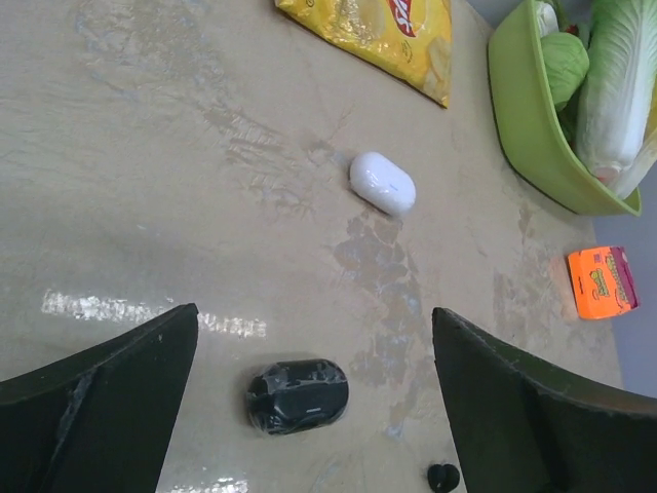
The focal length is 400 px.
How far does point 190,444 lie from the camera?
7.98 inches

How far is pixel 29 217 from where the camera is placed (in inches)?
7.08

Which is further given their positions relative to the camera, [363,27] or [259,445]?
[363,27]

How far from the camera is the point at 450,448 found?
0.332 metres

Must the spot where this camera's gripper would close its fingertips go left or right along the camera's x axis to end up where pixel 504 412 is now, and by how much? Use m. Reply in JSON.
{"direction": "right", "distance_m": 0.044}

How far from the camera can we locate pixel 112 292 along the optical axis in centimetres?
19.5

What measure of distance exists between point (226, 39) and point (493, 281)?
350mm

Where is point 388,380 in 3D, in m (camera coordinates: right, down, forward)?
(0.041, 0.099, 0.303)

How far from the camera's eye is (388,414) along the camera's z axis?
0.970ft

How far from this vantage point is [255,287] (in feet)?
0.811

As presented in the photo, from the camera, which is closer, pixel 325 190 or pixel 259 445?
pixel 259 445

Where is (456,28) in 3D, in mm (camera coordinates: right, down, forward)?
(161, -294, 526)

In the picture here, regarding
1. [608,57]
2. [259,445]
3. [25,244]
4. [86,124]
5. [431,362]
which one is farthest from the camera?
[608,57]

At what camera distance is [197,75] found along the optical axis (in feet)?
0.831

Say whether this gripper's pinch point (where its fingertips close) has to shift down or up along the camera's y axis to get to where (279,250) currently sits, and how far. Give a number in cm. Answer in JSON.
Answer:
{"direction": "up", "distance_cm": 2.4}

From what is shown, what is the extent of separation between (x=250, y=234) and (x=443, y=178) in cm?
24.6

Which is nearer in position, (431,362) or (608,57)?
(431,362)

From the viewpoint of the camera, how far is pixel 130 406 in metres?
0.098

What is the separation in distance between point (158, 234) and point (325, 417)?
140 mm

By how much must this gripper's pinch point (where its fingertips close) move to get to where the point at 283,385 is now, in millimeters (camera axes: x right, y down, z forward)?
(-20, 50, 69)

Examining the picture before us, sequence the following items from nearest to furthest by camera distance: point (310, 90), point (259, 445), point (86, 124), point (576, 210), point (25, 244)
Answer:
point (25, 244) → point (86, 124) → point (259, 445) → point (310, 90) → point (576, 210)

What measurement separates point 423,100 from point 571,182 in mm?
243

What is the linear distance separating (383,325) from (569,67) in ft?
1.338

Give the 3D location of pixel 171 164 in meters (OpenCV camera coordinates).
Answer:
(-0.094, -0.049, 0.229)

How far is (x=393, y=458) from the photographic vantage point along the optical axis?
28.9 centimetres

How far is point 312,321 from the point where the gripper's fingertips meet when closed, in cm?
12.4

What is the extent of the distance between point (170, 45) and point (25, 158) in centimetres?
11.2
